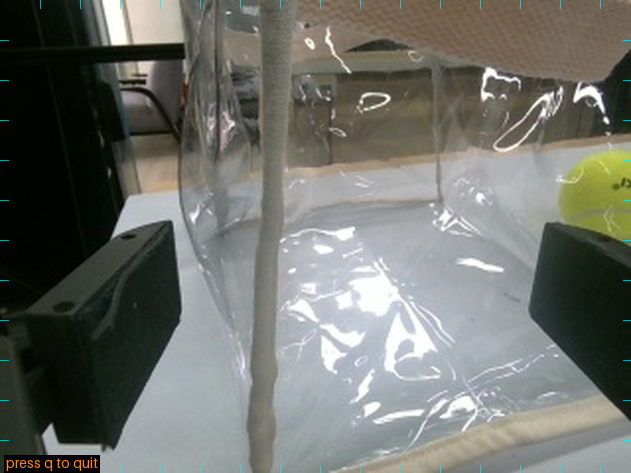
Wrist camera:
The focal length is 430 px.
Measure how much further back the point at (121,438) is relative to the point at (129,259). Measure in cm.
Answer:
about 11.5 cm
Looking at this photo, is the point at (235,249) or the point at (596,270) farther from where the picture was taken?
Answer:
the point at (235,249)
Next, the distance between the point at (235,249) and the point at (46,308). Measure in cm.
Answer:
about 26.5 cm
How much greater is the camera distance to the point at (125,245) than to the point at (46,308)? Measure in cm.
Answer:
about 2.2 cm
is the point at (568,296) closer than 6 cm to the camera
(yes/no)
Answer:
no
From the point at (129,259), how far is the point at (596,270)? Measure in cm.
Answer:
about 9.1 cm
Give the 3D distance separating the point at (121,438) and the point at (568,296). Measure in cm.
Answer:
about 19.4 cm
